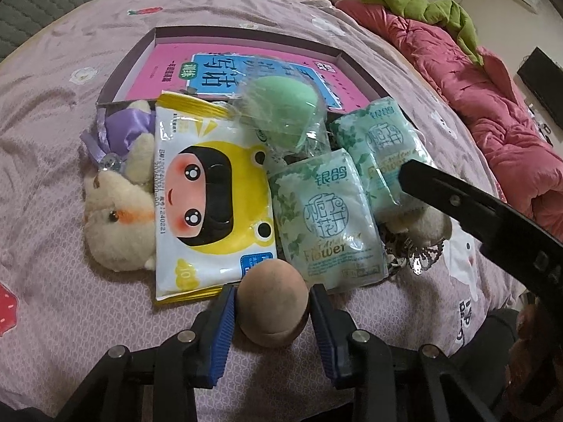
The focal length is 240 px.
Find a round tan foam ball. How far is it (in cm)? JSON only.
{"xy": [272, 301], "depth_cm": 9.5}
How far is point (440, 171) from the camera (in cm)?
9.8
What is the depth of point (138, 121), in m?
0.105
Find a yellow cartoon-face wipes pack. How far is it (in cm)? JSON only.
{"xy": [210, 206], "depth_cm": 11.8}
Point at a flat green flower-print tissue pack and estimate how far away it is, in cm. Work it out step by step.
Location: (326, 222)
Edge pixels: (304, 159), (346, 290)
Apparent size = √((346 − 304)² + (290 − 159)²) = 138 px
Physical size ≈ 7.5 cm
Distance from the camera = focal length × physical size ÷ apparent size = 240 × 7.5 ÷ 138 = 13.0 cm
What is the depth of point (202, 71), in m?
0.209
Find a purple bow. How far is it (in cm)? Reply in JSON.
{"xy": [127, 126], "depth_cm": 10.3}
